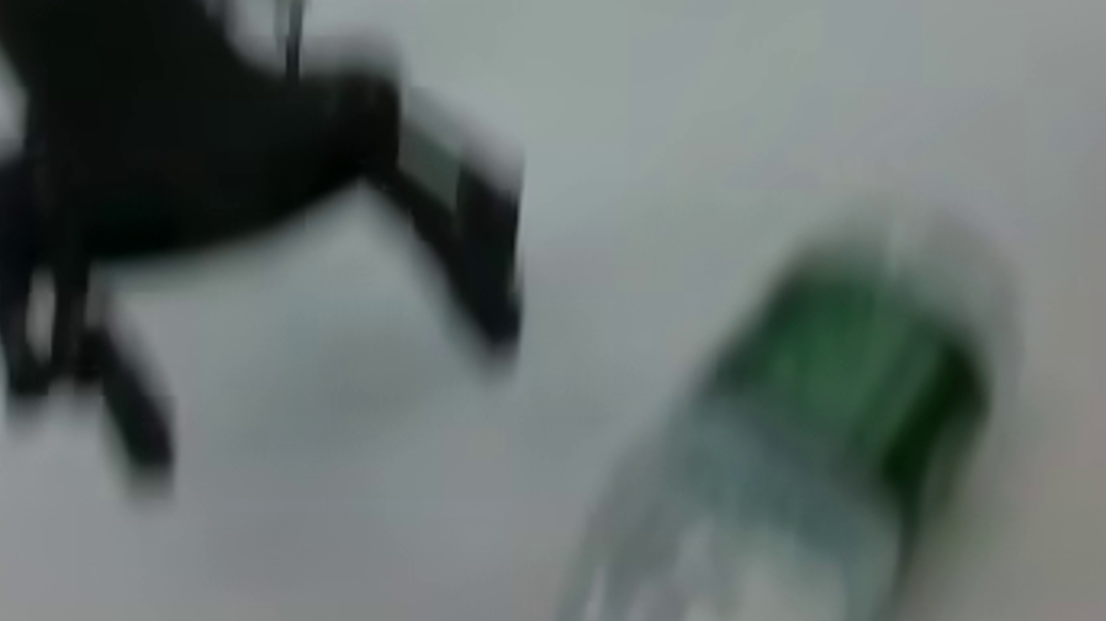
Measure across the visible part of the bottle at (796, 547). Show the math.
Actual size ≈ 6.0 cm
Endpoints: (630, 460), (892, 597)
Size in pixels = √((892 - 630)² + (597 - 460)²) = 296 px
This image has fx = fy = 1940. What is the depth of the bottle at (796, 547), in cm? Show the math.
Distance = focal length · actual size / size in pixels = 1940 · 6.0 / 296 = 39.3 cm
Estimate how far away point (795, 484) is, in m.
0.404
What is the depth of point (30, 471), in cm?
57.5
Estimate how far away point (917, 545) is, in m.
0.423
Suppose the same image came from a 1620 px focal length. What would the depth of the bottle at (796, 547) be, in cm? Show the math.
Distance = focal length · actual size / size in pixels = 1620 · 6.0 / 296 = 32.8 cm
